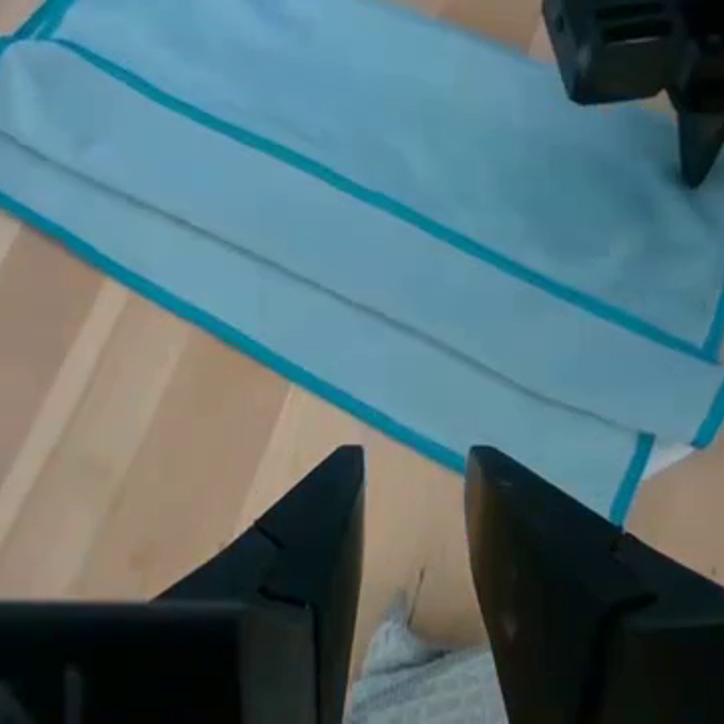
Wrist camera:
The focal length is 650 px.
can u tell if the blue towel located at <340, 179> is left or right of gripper left
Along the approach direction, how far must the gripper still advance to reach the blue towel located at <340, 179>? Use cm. 20.9
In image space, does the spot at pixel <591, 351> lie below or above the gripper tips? above
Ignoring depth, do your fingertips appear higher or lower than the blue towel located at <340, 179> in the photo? lower
